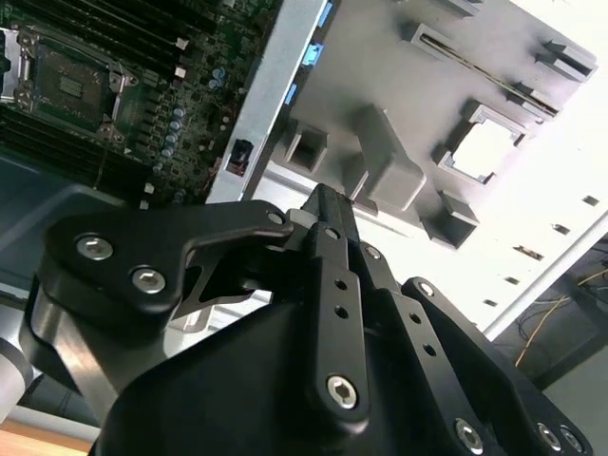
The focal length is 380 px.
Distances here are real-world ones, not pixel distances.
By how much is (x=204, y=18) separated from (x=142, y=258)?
0.274m

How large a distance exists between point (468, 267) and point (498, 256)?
3.4 centimetres

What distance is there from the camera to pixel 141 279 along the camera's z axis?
0.071m

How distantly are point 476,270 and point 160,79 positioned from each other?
38.9 centimetres

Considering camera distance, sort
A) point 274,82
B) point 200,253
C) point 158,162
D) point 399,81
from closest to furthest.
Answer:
point 200,253 < point 274,82 < point 399,81 < point 158,162

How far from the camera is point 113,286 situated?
0.067 metres

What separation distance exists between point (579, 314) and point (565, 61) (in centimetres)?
164.6

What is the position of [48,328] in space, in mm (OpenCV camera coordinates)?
(-50, 20, 73)

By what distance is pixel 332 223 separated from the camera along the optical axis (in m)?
0.134

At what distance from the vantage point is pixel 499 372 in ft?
0.296

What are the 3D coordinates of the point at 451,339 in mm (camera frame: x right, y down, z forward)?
(42, 32, 104)

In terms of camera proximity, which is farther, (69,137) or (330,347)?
(69,137)

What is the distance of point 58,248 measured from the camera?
0.069 metres

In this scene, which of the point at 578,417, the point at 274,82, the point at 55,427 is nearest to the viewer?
the point at 274,82

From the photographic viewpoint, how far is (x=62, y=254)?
0.223ft

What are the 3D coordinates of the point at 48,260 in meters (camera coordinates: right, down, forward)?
(-0.046, 0.006, 0.068)

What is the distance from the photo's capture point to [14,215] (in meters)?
0.306

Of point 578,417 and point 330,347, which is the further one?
point 578,417

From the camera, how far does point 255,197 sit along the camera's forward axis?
393 mm

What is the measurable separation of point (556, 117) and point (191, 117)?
31.4 centimetres

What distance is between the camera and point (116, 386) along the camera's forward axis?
0.201 feet

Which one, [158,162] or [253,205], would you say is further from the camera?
[158,162]

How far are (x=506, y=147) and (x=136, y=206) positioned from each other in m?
0.360
